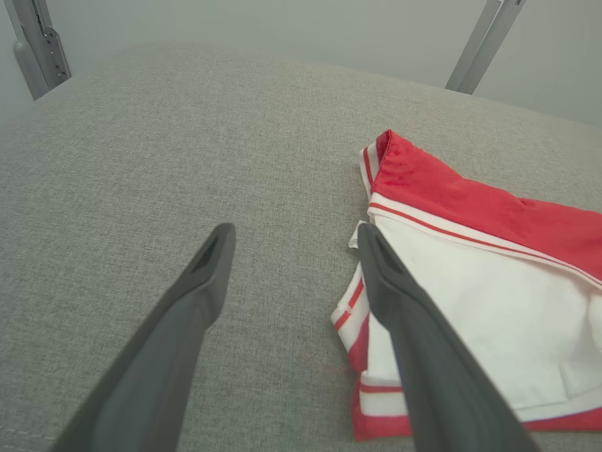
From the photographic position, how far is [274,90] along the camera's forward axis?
1.062ft

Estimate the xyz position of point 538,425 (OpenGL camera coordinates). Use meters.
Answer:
(0.123, -0.103, -0.159)

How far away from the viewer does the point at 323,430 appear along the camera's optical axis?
14.8 centimetres

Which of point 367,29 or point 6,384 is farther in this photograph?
point 367,29

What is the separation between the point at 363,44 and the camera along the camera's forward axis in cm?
67.5

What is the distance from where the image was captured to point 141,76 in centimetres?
31.4

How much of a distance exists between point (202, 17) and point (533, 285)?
769 mm

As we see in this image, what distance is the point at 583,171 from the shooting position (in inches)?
12.66

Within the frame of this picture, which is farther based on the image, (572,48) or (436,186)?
(572,48)

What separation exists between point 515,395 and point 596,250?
0.14 metres

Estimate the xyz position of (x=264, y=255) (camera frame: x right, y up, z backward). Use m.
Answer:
(-0.022, -0.018, -0.188)

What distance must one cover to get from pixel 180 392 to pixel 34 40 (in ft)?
3.07

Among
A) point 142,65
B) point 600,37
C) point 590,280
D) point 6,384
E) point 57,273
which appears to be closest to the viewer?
point 6,384

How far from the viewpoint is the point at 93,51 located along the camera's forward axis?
0.70 m

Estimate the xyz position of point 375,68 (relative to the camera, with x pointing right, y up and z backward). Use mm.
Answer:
(175, 370, -707)

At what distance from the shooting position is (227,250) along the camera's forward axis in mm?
94

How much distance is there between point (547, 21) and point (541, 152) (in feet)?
1.72

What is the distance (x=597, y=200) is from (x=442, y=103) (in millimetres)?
188

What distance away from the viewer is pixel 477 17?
24.66 inches

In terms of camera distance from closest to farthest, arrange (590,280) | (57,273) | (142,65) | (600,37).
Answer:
(57,273) < (590,280) < (142,65) < (600,37)

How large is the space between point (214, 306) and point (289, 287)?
10.0cm

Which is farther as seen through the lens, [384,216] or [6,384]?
[384,216]

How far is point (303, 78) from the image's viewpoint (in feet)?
1.19
